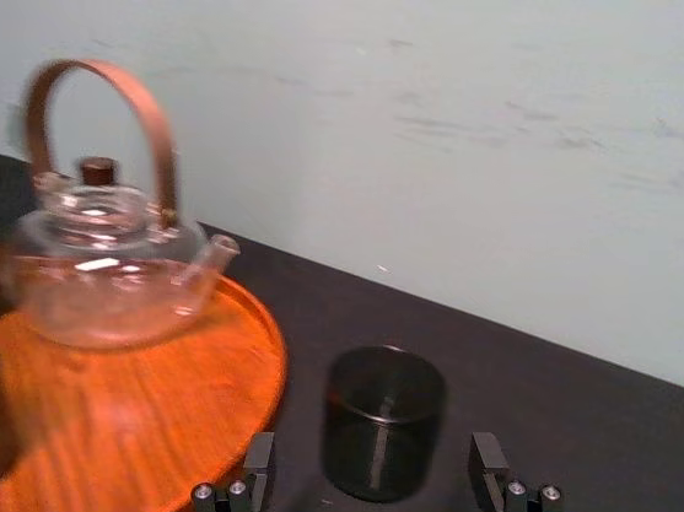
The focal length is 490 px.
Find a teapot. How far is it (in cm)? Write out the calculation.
Position in the image: (103, 269)
Endpoints: (107, 347), (145, 88)
Span in the image = √((145 - 107)² + (347 - 88)²) = 262 px
Physical span ≈ 17.3 cm
Distance = focal length × physical span / span in the image = 490 × 17.3 / 262 = 32.4 cm
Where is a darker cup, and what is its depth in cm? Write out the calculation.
Position in the image: (384, 392)
Endpoints: (366, 500), (394, 348)
Span in the image = √((394 - 366)² + (500 - 348)²) = 155 px
Physical span ≈ 8.5 cm
Distance = focal length × physical span / span in the image = 490 × 8.5 / 155 = 26.9 cm
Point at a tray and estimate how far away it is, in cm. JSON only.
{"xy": [125, 429], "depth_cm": 27.8}
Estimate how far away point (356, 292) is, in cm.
47.1
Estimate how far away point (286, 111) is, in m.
0.488
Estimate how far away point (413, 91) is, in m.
0.420
